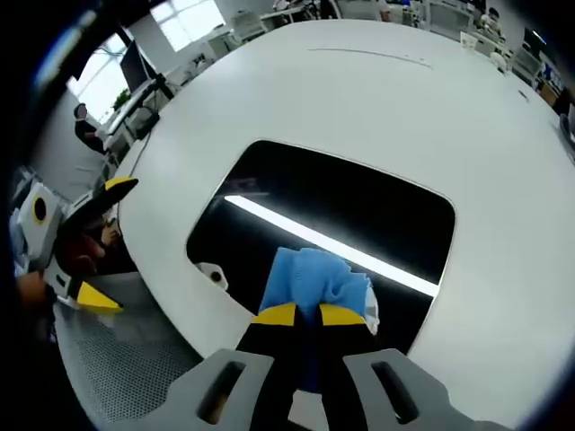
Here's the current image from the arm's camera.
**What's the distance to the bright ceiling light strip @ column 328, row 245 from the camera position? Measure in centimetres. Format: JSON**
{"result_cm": 14.5}

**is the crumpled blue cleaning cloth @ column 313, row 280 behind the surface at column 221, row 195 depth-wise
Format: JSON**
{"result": false}

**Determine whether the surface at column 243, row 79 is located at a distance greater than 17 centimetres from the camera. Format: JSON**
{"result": true}

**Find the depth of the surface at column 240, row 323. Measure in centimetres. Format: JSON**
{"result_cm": 14.3}

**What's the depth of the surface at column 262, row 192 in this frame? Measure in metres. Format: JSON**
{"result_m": 0.180}

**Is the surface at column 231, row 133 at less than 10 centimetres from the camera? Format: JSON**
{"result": false}

